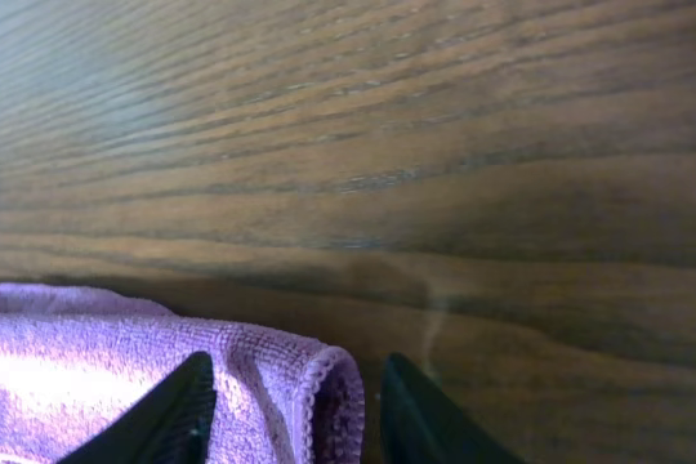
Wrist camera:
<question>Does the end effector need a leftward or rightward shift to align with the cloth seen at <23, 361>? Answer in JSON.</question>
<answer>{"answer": "left"}</answer>
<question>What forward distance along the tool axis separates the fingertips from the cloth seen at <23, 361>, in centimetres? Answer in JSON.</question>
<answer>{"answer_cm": 4.2}</answer>
